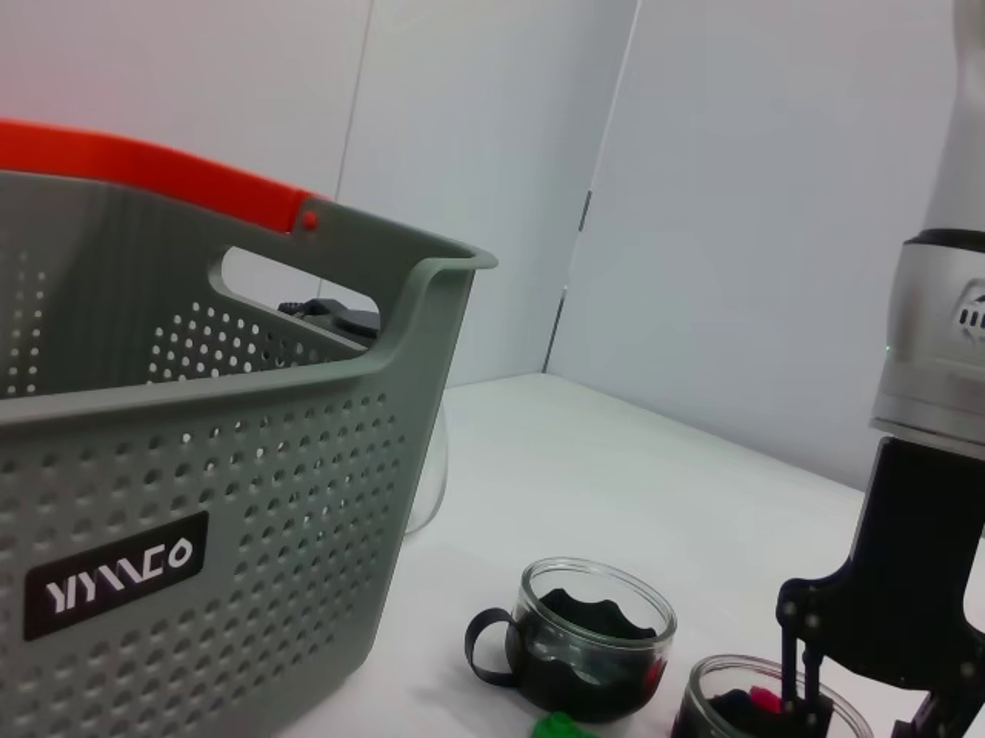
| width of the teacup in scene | 72 millimetres |
